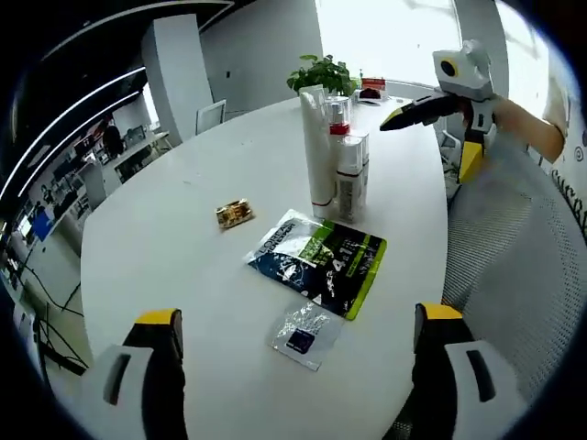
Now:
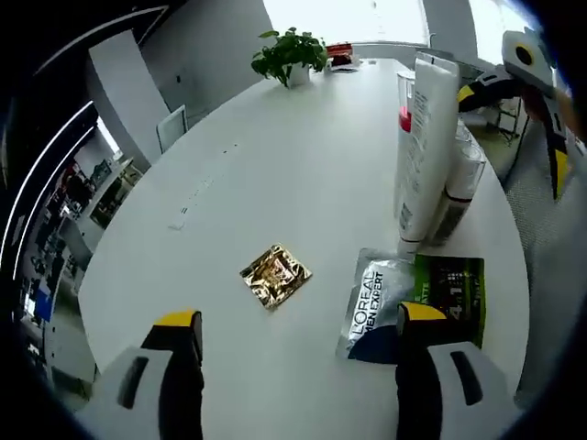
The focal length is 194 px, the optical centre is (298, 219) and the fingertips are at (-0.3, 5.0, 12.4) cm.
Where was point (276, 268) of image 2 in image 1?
[237, 209]
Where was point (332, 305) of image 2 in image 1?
[256, 234]
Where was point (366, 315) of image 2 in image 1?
[271, 243]
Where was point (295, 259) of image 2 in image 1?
[250, 207]
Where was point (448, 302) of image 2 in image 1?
[335, 257]
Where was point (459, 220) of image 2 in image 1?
[353, 196]
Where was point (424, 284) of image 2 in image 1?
[320, 238]
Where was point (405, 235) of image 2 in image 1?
[312, 198]
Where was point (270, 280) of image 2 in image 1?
[230, 215]
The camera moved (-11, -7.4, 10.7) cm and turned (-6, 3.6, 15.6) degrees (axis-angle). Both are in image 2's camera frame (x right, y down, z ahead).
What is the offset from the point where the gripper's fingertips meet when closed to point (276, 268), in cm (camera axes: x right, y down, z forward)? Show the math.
In image 1: (237, 209)
Lens distortion: small
Corrected for the turn = (237, 209) rotated by (6, -3.6, -15.6) degrees = (220, 207)
Shift in y = 207 - 268 = -61 px
Pixels from centre = 207 - 219 = -12 px
Depth = (focal length * move down - pixels from centre * move ahead) / shift = (194 * (-7.4) - (-12) * 10.7) / (-61) = (-1435.6 - (-128.4)) / (-61) = -1307.2 / (-61) = 21.4 cm
Right of the camera = (x - centre x) * depth / focal length = (276 - 298) * 21.4 / 194 = -2.4 cm
Down from the camera = (y - centre y) * depth / focal length = (268 - 219) * 21.4 / 194 = 5.4 cm
From the fingertips = (right, down, depth) - fingertips = (-2.4, 5.4, 21.4) - (-0.3, 5.0, 12.4) = (-2.1, 0.4, 9.0) cm
Between the fingers? no
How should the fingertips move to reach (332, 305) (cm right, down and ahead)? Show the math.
In image 1: (256, 234)
Lens distortion: small
Corrected for the turn = (256, 234) rotated by (6, -3.6, -15.6) degrees = (246, 226)
Shift in x = 246 - 332 = -86 px
Pixels from centre = 246 - 298 = -52 px
Depth = (focal length * move right - pixels from centre * move ahead) / shift = (194 * (-11) - (-52) * 10.7) / (-86) = (-2134 - (-556.4)) / (-86) = -1577.6 / (-86) = 18.3 cm
Right of the camera ~ 3.5 cm
Down from the camera ~ 8.8 cm
From the fingertips = (right, down, depth) - fingertips = (3.5, 8.8, 18.3) - (-0.3, 5.0, 12.4) = (3.8, 3.8, 5.9) cm
Between the fingers? no
